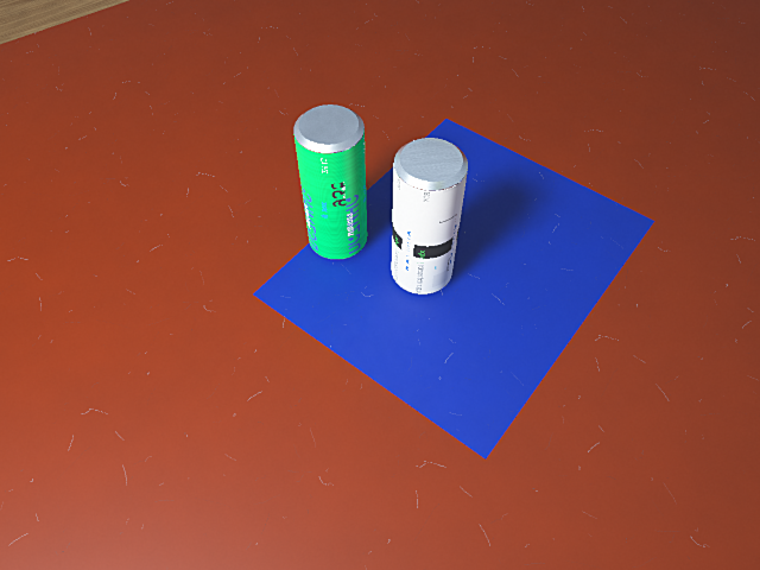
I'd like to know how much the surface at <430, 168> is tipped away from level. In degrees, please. 0 deg
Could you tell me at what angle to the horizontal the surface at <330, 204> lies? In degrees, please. 90 deg
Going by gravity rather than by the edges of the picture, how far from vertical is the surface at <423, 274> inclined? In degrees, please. 0 deg
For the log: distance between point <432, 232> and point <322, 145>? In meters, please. 0.103m
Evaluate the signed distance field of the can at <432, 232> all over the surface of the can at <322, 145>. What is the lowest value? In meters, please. 0.030m
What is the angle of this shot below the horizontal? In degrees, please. 54 deg
